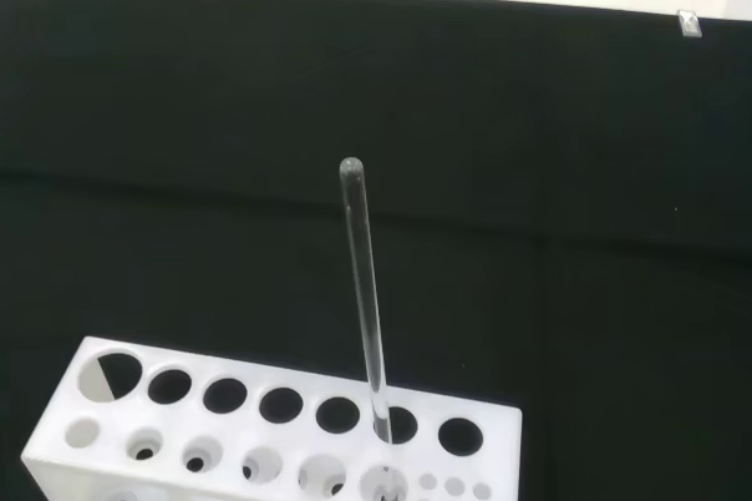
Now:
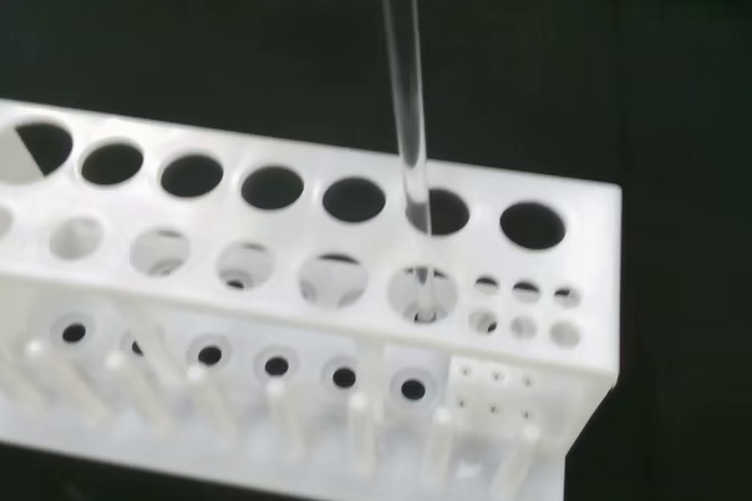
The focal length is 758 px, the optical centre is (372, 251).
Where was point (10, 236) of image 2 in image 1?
[98, 441]
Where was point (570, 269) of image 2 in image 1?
[485, 471]
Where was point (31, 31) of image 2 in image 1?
[94, 260]
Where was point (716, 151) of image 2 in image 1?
[613, 366]
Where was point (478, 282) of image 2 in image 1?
[422, 479]
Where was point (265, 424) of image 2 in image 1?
out of view
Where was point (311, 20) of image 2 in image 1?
[309, 254]
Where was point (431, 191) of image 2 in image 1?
[391, 409]
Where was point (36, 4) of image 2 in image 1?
[98, 238]
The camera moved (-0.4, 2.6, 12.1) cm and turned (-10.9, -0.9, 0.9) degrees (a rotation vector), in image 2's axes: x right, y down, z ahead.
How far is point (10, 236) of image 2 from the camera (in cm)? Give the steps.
Same point in image 1: (98, 441)
Lens distortion: small
Corrected for the turn = (98, 441) rotated by (10.9, 0.9, -0.9) degrees = (121, 296)
Shift in x = 121 - 10 = 111 px
Pixels from centre = 121 - 372 = -251 px
Depth = (focal length * move right - pixels from centre * move ahead) / shift = (758 * (-0.4) - (-251) * 12.1) / 111 = (-303.2 - (-3037.1)) / 111 = 2733.9 / 111 = 24.6 cm
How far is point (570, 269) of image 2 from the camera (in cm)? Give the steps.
Same point in image 1: (485, 471)
Lens distortion: small
Corrected for the turn = (485, 471) rotated by (10.9, 0.9, -0.9) degrees = (495, 320)
Shift in x = 495 - 570 = -75 px
Pixels from centre = 495 - 372 = 123 px
Depth = (focal length * move right - pixels from centre * move ahead) / shift = (758 * (-0.4) - 123 * 12.1) / (-75) = (-303.2 - 1488.3) / (-75) = -1791.5 / (-75) = 23.9 cm
